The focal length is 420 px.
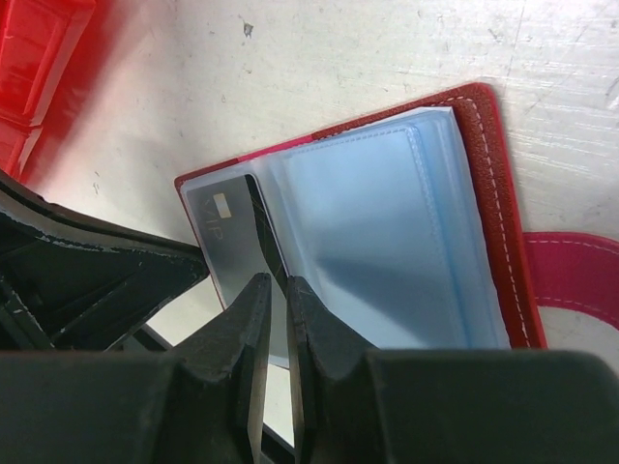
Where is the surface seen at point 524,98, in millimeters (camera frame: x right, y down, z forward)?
(52, -32, 103)

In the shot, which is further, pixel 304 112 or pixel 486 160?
pixel 304 112

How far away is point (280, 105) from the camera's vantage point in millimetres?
153

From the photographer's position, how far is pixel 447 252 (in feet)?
0.414

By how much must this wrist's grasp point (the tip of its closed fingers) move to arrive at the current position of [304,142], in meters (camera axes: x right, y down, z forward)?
(0.009, -0.050, 0.003)

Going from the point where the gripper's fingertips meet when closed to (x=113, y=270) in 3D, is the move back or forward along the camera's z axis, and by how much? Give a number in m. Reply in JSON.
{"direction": "forward", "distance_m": 0.034}

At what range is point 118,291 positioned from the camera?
18.8 cm

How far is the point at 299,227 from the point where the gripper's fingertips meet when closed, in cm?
2.6

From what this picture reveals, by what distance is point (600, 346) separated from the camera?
0.114m

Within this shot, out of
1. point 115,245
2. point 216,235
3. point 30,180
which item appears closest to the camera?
point 115,245

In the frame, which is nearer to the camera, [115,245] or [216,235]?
[115,245]

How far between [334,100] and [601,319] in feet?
0.320

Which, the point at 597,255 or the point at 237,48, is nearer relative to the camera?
the point at 597,255

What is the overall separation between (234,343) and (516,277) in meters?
0.081

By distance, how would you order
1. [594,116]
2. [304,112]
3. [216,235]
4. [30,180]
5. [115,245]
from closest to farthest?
[594,116], [304,112], [115,245], [216,235], [30,180]

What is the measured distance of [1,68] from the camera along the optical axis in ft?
0.653

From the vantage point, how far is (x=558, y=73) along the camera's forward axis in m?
0.097

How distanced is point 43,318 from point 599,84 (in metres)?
0.199

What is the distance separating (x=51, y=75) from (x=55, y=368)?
0.725 feet

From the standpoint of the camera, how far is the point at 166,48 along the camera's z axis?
0.182 metres

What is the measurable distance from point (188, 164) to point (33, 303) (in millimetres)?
92

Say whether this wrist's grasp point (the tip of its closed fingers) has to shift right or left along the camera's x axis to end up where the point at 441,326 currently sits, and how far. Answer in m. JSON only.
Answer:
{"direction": "right", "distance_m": 0.054}

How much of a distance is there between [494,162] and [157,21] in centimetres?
15.3

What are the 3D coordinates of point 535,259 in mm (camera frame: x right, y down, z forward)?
(61, 7, 116)

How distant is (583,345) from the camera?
117mm

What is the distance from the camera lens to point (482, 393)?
0.033 metres

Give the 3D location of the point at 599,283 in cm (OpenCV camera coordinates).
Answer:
(7.2, 1.3, 10.8)
